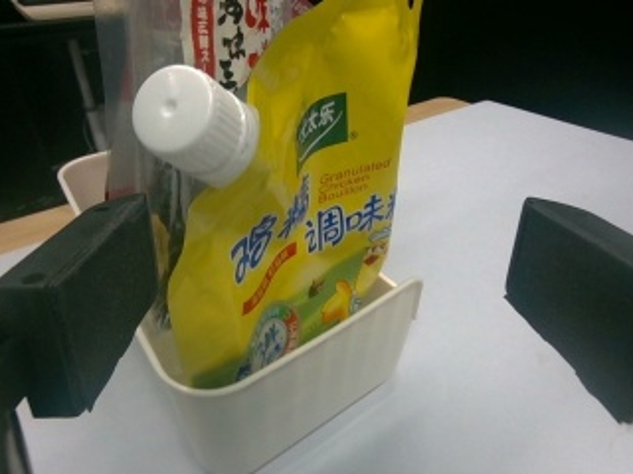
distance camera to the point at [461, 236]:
393 mm.
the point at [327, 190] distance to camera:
176 mm.
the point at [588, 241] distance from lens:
79 mm.
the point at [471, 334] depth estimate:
296 mm.
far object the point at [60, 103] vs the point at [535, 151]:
The point at [60, 103].
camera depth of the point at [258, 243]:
155 mm.
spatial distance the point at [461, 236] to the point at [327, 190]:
253 mm.
